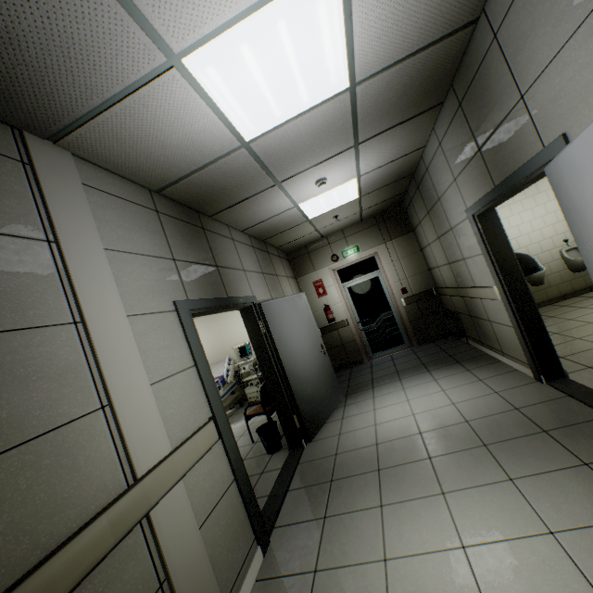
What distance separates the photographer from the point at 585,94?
5.37 feet

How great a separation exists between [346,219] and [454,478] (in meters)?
5.15

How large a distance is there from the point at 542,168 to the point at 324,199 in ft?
9.89

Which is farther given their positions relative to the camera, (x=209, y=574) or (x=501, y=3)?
(x=501, y=3)

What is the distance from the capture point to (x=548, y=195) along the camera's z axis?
6.38 metres

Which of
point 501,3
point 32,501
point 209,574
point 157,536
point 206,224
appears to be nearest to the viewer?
point 32,501

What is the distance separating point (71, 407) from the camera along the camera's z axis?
1462mm

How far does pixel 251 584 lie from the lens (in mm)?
2139

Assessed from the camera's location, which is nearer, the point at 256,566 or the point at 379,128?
the point at 256,566

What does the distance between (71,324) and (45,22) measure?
139cm

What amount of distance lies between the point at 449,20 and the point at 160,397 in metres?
3.32

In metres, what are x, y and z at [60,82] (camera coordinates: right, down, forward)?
(-1.24, -1.12, 1.55)

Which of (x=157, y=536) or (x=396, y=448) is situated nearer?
(x=157, y=536)

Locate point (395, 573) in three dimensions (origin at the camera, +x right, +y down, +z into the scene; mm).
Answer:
(615, 1724, 1849)

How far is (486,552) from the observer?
176 centimetres

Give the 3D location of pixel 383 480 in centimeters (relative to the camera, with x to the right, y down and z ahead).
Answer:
(80, 171, 275)

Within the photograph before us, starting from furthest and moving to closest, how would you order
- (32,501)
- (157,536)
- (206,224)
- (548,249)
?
(548,249), (206,224), (157,536), (32,501)

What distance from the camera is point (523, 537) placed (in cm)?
177

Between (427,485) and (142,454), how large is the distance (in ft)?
7.35

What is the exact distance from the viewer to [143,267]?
232cm

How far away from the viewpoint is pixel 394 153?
4.00m

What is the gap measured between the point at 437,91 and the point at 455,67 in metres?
0.28

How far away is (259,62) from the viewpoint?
1.87 meters
